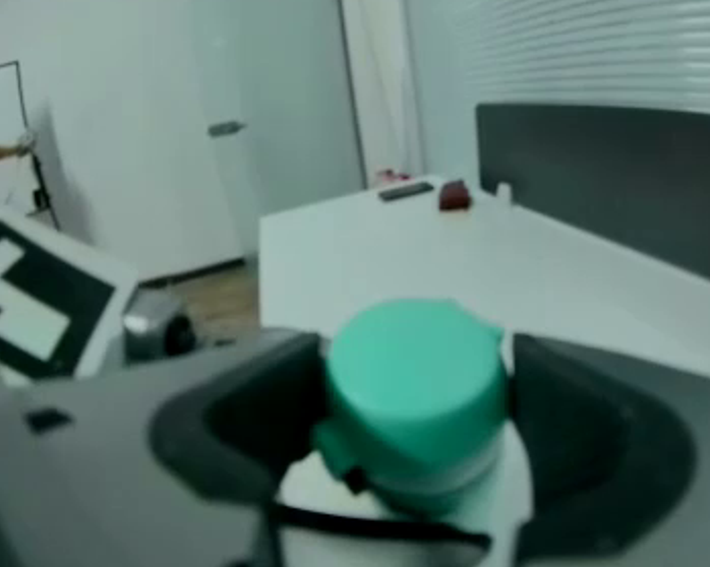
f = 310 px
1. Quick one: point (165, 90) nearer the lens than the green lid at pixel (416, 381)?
no
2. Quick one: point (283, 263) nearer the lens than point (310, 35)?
yes
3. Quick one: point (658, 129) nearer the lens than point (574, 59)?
yes
